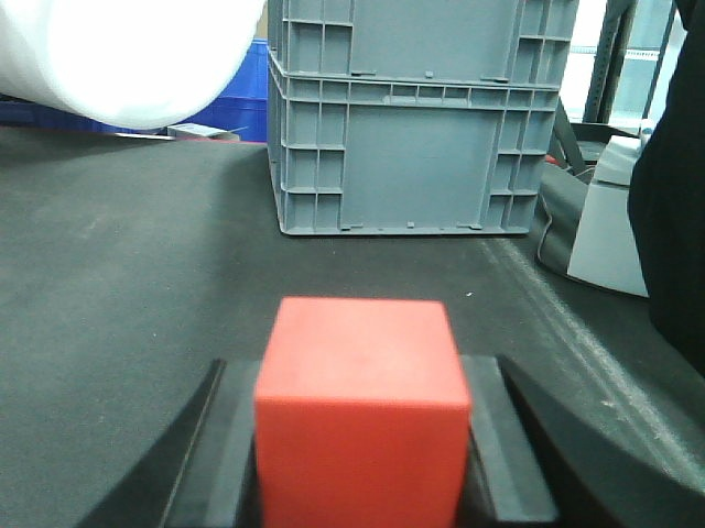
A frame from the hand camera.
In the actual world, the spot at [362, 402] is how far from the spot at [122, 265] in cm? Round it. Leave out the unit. 67
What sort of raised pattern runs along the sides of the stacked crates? a grid of raised ribs
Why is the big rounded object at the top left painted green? It isn't green; the rounded object at the top left is white.
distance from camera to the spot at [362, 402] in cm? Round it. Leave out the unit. 8
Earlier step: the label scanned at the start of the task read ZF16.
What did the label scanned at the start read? ZF16
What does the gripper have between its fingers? a red block
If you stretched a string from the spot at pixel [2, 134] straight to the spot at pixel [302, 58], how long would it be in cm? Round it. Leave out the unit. 89
